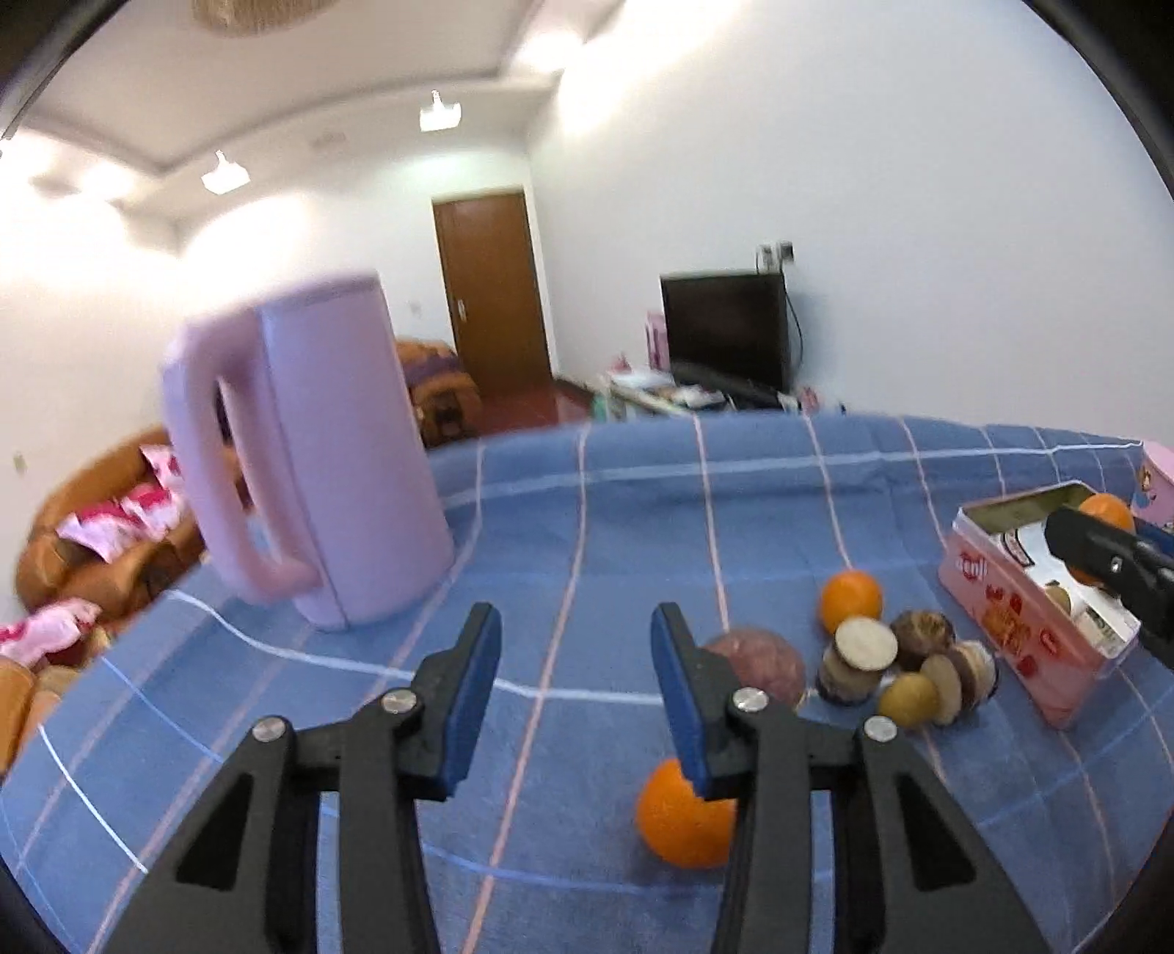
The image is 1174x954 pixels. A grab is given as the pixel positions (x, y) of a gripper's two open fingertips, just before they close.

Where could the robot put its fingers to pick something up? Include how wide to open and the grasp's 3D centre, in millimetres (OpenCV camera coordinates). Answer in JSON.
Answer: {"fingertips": [[787, 699], [912, 652]], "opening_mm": 76, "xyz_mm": [131, 80, 167]}

